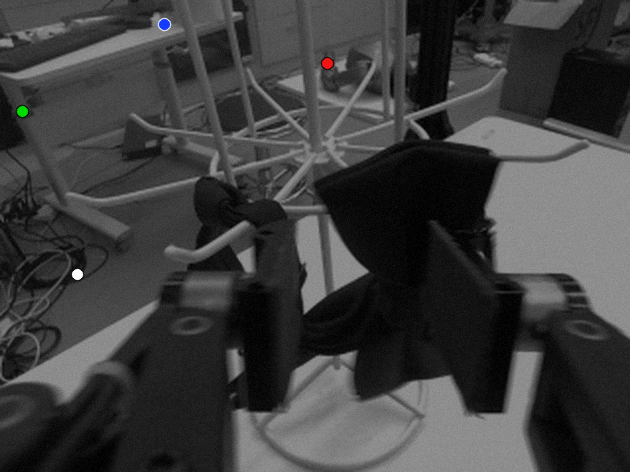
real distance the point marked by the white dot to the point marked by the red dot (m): 1.91
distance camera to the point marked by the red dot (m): 2.63
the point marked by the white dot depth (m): 1.41
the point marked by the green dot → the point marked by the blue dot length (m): 0.54
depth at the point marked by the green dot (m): 1.40
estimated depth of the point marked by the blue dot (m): 1.41
